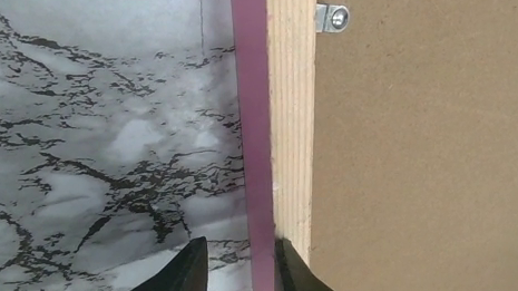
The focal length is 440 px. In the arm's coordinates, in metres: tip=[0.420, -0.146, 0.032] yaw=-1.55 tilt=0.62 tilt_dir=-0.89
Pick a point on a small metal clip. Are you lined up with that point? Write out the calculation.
Small metal clip: at (331, 16)
Spot straight below the gripper: (221, 227)
Gap right in the picture ≈ 0.033 m
Gap up in the picture ≈ 0.071 m
Picture right, in the arm's axes = (cos(yaw), sin(yaw)) = (cos(-1.55), sin(-1.55)) = (0.021, -1.000)
Picture up, in the arm's axes = (-sin(yaw), cos(yaw)) = (1.000, 0.021)
Move = gap right × picture right + gap up × picture up = 0.033 × (0.021, -1.000) + 0.071 × (1.000, 0.021) = (0.072, -0.032) m
Goal = tip + move = (0.420, -0.146) + (0.072, -0.032) = (0.492, -0.178) m
Distance to move = √(0.072² + (-0.032)²) = 0.079 m
Lined up (within 0.02 m)? 0.079 ≥ 0.02, so no
